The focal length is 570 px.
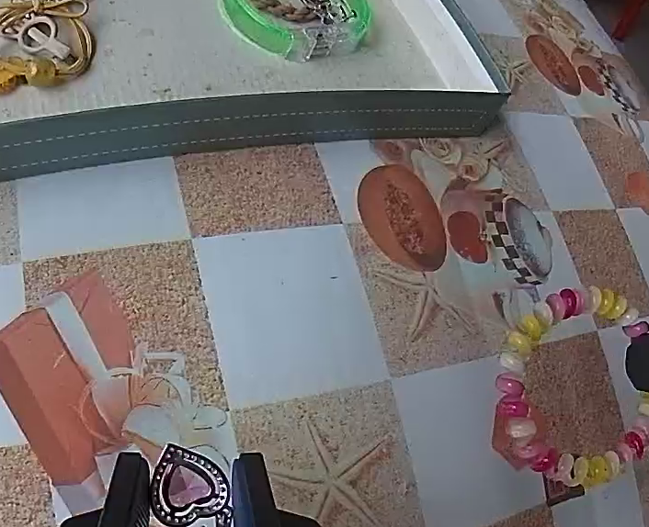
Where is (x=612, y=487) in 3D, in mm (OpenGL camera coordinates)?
(142, -98, -229)

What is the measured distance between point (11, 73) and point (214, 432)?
0.553 feet

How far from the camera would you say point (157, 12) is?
0.250 meters

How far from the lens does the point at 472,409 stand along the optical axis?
0.218m

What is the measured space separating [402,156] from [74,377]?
174 millimetres

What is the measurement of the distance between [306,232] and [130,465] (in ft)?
0.454

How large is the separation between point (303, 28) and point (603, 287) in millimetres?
203

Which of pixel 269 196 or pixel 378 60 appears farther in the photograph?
pixel 378 60

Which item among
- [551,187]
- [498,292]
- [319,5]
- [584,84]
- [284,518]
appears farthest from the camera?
[584,84]

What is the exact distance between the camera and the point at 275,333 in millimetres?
202

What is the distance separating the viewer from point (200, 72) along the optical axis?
240 millimetres

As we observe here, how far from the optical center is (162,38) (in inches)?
9.55

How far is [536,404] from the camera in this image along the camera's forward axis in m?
0.230

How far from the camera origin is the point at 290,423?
0.190 meters

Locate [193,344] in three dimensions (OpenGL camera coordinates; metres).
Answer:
(-0.045, -0.028, -0.190)

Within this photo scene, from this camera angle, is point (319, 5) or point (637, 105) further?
point (637, 105)

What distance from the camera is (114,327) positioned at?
18.3 centimetres

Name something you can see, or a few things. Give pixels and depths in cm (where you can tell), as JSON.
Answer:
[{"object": "green bangle", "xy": [292, 1]}, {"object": "yellow tie", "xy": [35, 42]}, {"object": "heart pendant", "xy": [188, 485], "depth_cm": 11.2}, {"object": "shallow grey tray", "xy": [168, 139], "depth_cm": 20.7}, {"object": "table", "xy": [278, 285], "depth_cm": 21.1}]
